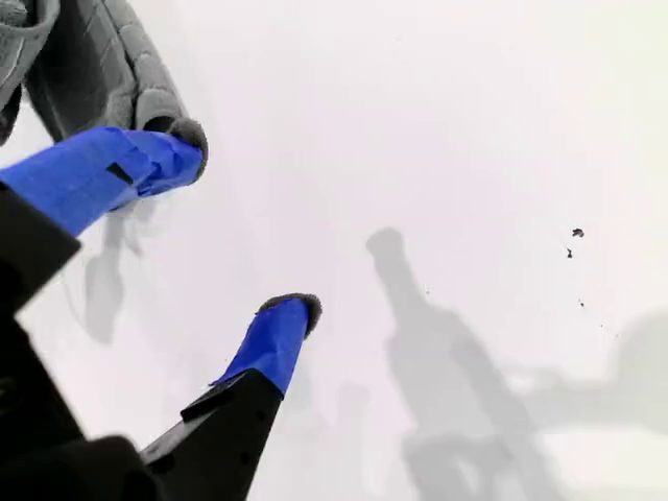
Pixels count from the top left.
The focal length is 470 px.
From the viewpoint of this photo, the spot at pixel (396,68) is 216 millimetres away.
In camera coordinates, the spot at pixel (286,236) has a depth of 260 millimetres.
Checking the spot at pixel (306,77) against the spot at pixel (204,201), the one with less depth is the spot at pixel (306,77).
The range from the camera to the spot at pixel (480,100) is 196 millimetres.
